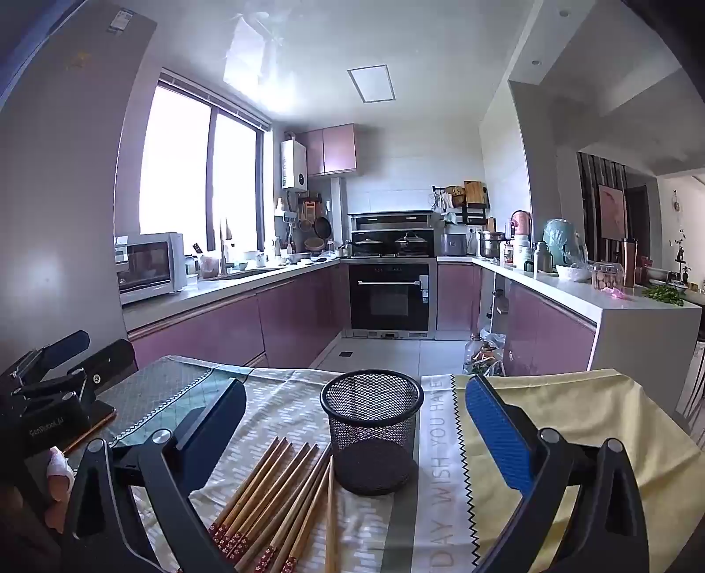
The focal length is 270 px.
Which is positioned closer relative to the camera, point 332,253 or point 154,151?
point 154,151

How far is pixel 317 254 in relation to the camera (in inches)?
107.26

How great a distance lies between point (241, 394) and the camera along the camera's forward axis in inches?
3.60

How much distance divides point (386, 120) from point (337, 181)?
89.6cm

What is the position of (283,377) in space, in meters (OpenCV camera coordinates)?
(-0.122, 0.124, 0.440)

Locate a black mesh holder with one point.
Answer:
(372, 430)

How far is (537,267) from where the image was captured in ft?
3.75

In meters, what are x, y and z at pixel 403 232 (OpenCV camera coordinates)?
(0.497, -0.730, 2.637)

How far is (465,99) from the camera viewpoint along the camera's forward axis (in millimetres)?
1786

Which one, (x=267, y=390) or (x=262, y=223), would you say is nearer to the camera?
(x=267, y=390)

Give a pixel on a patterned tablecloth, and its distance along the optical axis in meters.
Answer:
[282, 396], 0.385 meters

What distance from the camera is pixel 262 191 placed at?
7.746 feet

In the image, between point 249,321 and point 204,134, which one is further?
point 204,134

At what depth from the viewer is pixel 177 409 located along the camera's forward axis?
13.07 inches

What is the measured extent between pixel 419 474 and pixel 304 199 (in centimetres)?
300.9

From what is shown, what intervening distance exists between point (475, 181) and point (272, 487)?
3.08 meters

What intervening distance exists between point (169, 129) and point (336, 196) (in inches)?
77.98

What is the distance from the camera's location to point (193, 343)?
0.84m

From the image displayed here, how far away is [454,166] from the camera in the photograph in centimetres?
255.9
